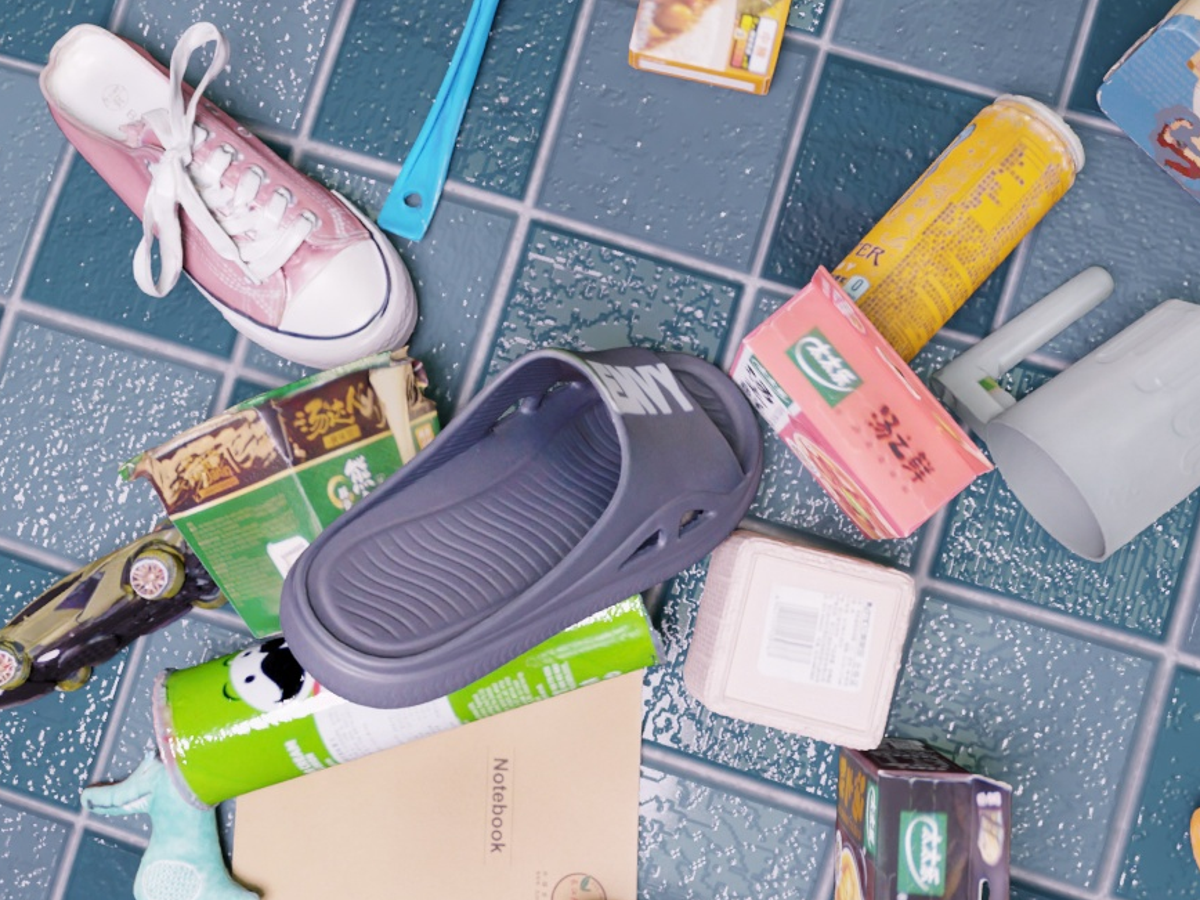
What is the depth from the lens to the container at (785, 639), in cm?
58.8
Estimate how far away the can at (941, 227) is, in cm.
62.3
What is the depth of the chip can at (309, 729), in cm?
61.1
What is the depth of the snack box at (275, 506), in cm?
59.7
